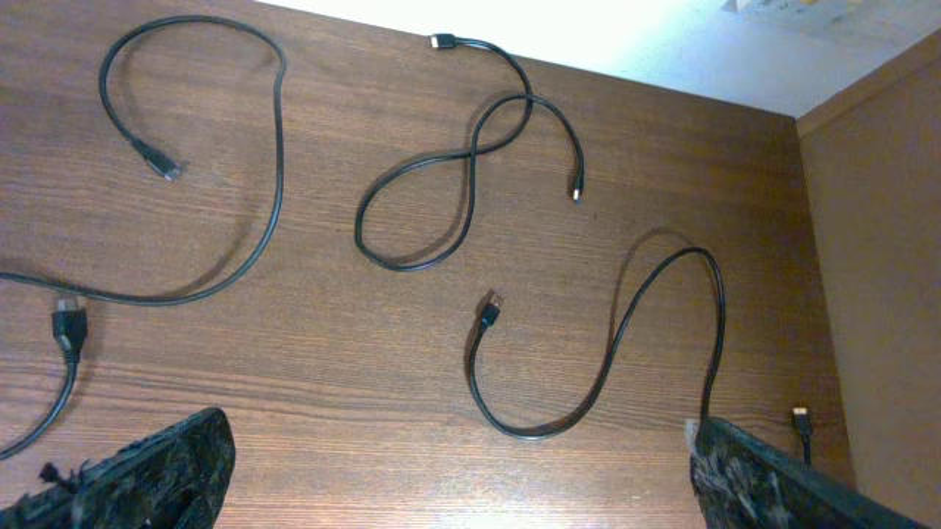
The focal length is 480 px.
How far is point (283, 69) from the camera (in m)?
0.49
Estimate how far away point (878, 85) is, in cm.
56.9
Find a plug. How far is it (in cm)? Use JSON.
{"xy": [69, 321], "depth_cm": 37.8}
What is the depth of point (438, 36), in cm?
53.9
